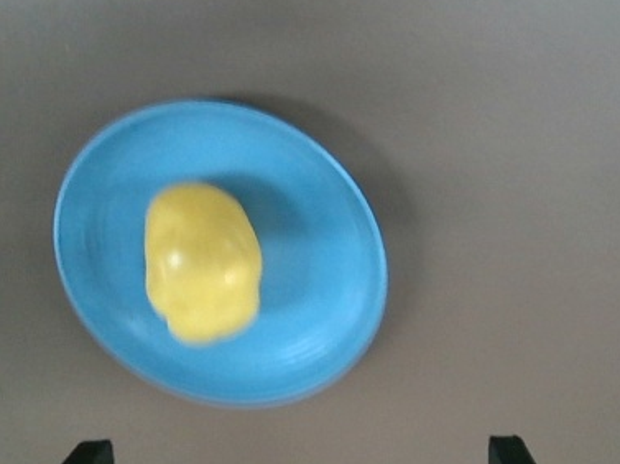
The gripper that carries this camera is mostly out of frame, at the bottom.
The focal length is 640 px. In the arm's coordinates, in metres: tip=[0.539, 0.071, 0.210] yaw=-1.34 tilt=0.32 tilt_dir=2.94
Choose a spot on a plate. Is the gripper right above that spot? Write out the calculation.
Plate: pixel (324, 285)
Spot straight below the gripper: (374, 167)
Offset right in the picture ≈ -0.029 m
Offset up in the picture ≈ -0.073 m
Picture right, in the arm's axes = (cos(yaw), sin(yaw)) = (cos(-1.34), sin(-1.34)) = (0.229, -0.973)
Picture up, in the arm's axes = (-sin(yaw), cos(yaw)) = (0.973, 0.229)
Move = offset right × picture right + offset up × picture up = -0.029 × (0.229, -0.973) + (-0.073) × (0.973, 0.229) = (-0.078, 0.011) m
Target = tip + move = (0.539, 0.071) + (-0.078, 0.011) = (0.461, 0.082) m
Length of the move = √((-0.078)² + 0.011²) = 0.079 m
Lined up (within 0.02 m)? 0.079 ≥ 0.02, so no
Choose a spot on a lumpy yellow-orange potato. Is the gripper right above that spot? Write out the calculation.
Lumpy yellow-orange potato: pixel (203, 249)
Spot straight below the gripper: (374, 167)
Offset right in the picture ≈ -0.089 m
Offset up in the picture ≈ -0.032 m
Picture right, in the arm's axes = (cos(yaw), sin(yaw)) = (cos(-1.34), sin(-1.34)) = (0.229, -0.973)
Picture up, in the arm's axes = (-sin(yaw), cos(yaw)) = (0.973, 0.229)
Move = offset right × picture right + offset up × picture up = -0.089 × (0.229, -0.973) + (-0.032) × (0.973, 0.229) = (-0.052, 0.079) m
Target = tip + move = (0.539, 0.071) + (-0.052, 0.079) = (0.487, 0.150) m
Length of the move = √((-0.052)² + 0.079²) = 0.095 m
Lined up (within 0.02 m)? 0.095 ≥ 0.02, so no
